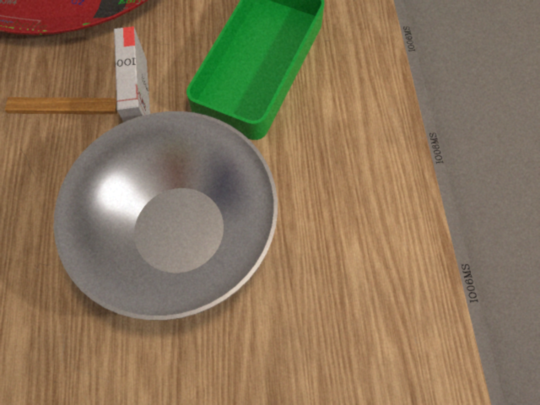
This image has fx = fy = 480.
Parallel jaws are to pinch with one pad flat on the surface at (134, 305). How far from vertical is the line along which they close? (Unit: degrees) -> 57
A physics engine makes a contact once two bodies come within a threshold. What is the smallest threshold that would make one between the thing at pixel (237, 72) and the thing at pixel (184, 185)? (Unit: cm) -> 2
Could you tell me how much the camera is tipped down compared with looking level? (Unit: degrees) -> 68
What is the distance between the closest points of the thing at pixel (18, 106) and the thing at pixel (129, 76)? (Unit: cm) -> 1
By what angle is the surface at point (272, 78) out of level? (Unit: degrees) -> 0
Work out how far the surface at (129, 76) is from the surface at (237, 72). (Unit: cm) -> 9
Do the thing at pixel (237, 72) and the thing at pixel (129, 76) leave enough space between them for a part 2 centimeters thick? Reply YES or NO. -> YES.
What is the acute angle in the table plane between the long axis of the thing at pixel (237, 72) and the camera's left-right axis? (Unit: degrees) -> 66
